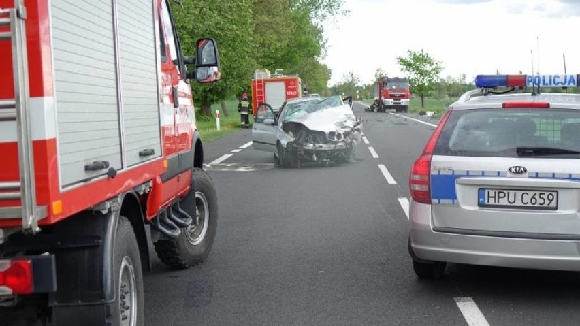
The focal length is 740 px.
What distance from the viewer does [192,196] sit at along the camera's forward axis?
651 centimetres

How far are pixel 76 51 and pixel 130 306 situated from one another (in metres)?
1.57

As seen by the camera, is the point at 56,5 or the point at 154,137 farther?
the point at 154,137

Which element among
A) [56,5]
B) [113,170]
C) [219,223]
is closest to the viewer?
[56,5]

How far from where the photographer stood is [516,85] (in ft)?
21.0

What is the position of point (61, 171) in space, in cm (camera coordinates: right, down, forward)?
(-95, 4, 311)

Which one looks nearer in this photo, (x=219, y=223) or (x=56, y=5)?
(x=56, y=5)

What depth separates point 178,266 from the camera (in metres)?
6.46

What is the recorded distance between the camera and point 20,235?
348 cm

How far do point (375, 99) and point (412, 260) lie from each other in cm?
5984

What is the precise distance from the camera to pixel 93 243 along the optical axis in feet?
12.0

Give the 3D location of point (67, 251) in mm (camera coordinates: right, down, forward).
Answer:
(-1088, 432, 3629)

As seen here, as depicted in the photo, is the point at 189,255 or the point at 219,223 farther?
the point at 219,223

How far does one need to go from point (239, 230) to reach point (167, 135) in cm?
307

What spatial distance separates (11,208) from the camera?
2963 millimetres

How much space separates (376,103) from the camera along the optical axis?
63969 millimetres

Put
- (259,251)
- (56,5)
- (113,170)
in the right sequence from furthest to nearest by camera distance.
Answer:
(259,251) > (113,170) > (56,5)

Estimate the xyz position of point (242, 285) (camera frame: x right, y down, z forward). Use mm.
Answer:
(-375, 970, 5891)

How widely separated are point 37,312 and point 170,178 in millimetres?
1842

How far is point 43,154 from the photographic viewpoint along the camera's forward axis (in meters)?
2.95

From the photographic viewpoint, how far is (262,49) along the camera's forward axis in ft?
147

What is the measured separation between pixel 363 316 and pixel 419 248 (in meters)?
0.72

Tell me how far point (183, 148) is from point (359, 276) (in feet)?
5.85
